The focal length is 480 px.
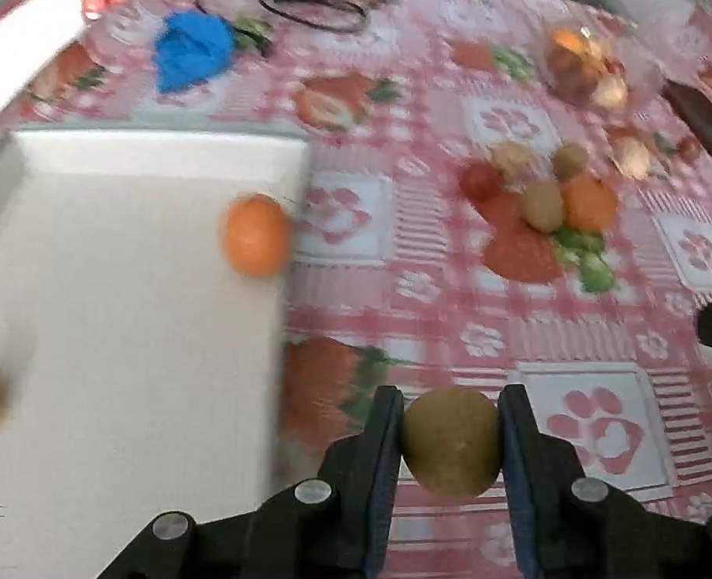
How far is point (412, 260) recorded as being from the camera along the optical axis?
0.238 metres

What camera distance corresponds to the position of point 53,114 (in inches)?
11.65

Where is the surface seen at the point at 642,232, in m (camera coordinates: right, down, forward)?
(0.184, -0.037, 0.267)

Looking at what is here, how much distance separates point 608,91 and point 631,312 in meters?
0.217

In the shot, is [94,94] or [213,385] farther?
[94,94]

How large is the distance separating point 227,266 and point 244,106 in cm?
15.1

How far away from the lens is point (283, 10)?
44.3 centimetres

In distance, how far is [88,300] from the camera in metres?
0.206

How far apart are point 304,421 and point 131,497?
7.7cm

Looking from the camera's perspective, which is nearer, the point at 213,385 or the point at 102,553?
the point at 102,553

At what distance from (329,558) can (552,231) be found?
240 mm

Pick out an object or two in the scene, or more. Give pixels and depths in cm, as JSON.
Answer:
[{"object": "white tray", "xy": [72, 340], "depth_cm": 19.1}, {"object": "brown kiwi", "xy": [450, 443], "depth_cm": 9.9}]

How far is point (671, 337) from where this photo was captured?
0.215m

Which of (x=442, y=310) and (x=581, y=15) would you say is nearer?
(x=442, y=310)

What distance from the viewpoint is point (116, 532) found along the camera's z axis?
0.476ft

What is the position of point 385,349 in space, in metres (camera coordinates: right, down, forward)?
(0.012, 0.026, 0.206)

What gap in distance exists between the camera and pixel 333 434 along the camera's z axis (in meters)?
0.180

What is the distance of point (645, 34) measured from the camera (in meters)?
0.568
